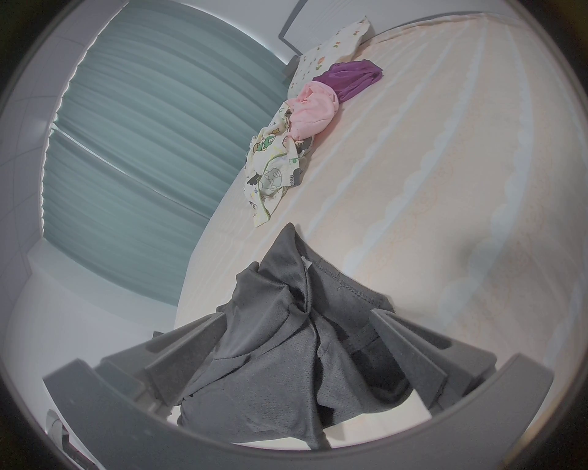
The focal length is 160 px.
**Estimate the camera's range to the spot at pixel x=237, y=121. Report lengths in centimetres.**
121.8

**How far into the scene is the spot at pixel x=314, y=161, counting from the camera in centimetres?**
26.4

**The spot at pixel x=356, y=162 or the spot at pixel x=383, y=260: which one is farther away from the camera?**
spot at pixel x=356, y=162

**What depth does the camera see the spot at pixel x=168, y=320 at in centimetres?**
173.4

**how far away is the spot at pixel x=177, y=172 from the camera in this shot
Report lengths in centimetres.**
124.9

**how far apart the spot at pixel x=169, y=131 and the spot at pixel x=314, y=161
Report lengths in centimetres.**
160.4

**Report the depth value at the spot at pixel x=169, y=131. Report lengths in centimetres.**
103.7

